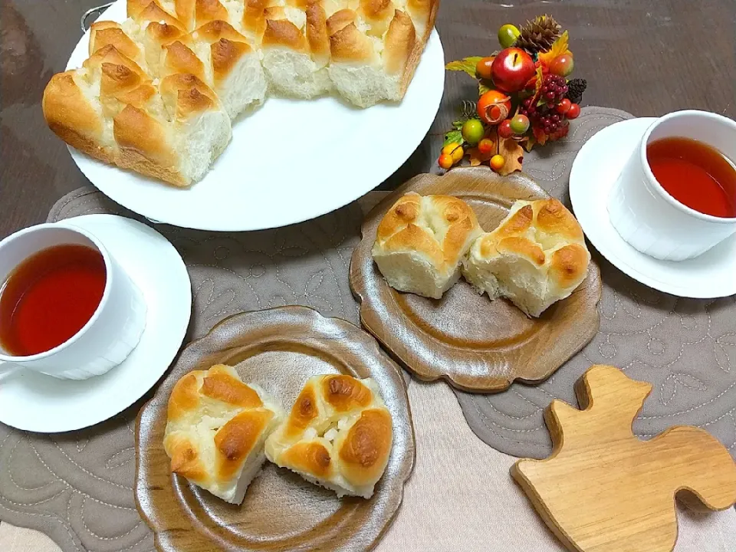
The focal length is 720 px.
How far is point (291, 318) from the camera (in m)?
0.477
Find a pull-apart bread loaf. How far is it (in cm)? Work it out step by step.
Position in the image: (218, 430)
Edge pixels: (215, 366), (223, 499)
Span in pixels = sqrt((223 - 215)^2 + (499 - 366)^2) = 133 px
True span ≈ 7.9 cm
Distance from the camera = focal length * true span / span in pixels = 720 * 7.9 / 133 = 42.8 cm
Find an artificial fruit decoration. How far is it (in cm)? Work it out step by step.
Position in the image: (516, 98)
Edge pixels: (471, 164), (562, 31)
Span in pixels = sqrt((562 - 471)^2 + (164 - 31)^2) = 161 px
True span ≈ 11.9 cm
Distance from the camera = focal length * true span / span in pixels = 720 * 11.9 / 161 = 53.2 cm
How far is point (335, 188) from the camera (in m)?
0.482
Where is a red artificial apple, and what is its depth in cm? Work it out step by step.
Position in the image: (512, 70)
Edge pixels: (498, 89), (524, 51)
Span in pixels = sqrt((524 - 498)^2 + (89 - 51)^2) = 46 px
True span ≈ 3.3 cm
Distance from the camera = focal length * true span / span in pixels = 720 * 3.3 / 46 = 51.7 cm
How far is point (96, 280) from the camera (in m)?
0.444
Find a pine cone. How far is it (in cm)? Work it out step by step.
Position in the image: (538, 34)
Edge pixels: (517, 47), (558, 24)
Span in pixels = sqrt((558 - 517)^2 + (47 - 24)^2) = 47 px
True span ≈ 3.5 cm
Distance from the camera = focal length * true span / span in pixels = 720 * 3.5 / 47 = 53.6 cm
